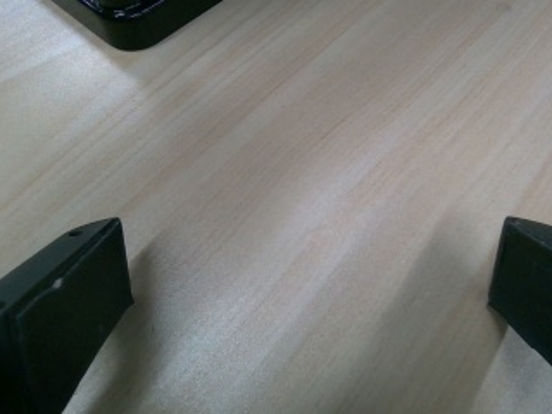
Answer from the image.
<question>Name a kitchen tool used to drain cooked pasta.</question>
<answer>A colander</answer>
<question>What depth would a depth sensor at the camera report for pixel (247, 249)? No need to be exact.</question>
<answer>About 0.10 m</answer>
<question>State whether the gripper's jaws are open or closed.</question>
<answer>They are open.</answer>
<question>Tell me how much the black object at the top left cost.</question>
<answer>I can't tell its price from the photo.</answer>
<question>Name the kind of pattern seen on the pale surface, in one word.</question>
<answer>Woodgrain</answer>
